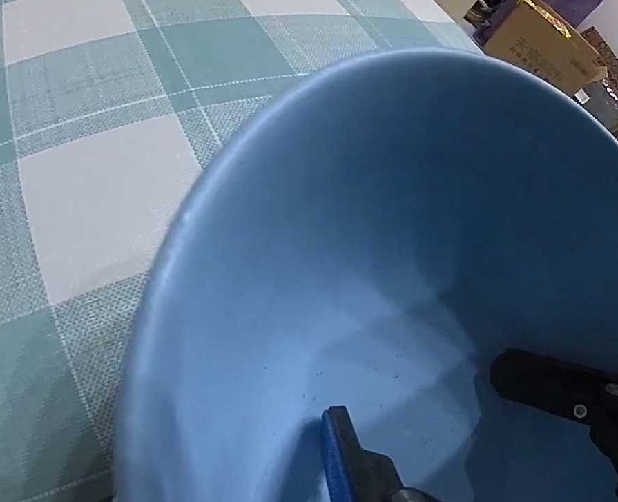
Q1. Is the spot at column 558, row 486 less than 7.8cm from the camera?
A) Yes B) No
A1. B)

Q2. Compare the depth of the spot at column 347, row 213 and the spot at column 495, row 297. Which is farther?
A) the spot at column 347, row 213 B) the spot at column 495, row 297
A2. B)

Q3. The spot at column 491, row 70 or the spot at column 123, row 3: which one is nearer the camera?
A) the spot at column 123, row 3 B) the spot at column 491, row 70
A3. B)

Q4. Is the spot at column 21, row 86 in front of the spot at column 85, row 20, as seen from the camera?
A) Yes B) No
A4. A)

